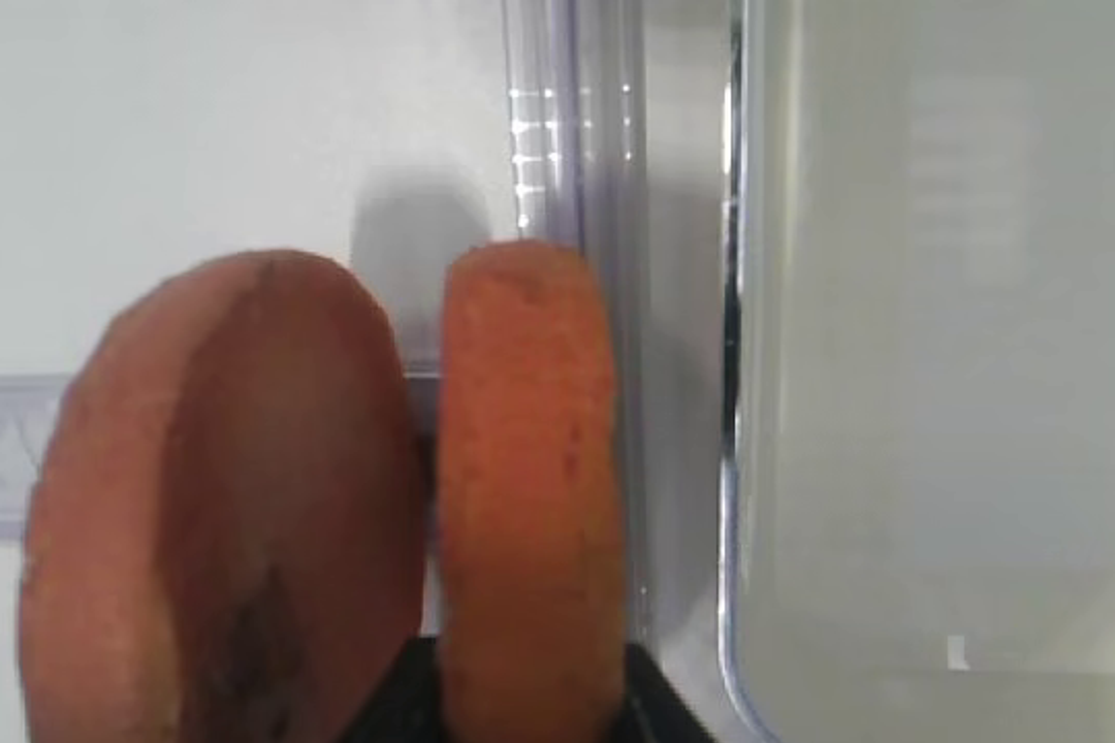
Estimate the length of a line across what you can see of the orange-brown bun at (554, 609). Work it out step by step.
Actual span ~ 1.7 cm
Edges: (444, 611), (623, 608)
Span in the image = sqrt((623 - 444)**2 + (611 - 608)**2) = 179 px
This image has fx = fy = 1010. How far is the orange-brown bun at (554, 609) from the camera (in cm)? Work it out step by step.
Distance from the camera = focal length * actual span / span in the image = 1010 * 1.7 / 179 = 9.6 cm
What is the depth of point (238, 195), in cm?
18.0
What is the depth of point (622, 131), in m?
0.167
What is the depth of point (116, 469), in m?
0.100
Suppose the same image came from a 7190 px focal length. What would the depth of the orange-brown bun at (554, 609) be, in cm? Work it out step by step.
Distance from the camera = focal length * actual span / span in the image = 7190 * 1.7 / 179 = 68.3 cm
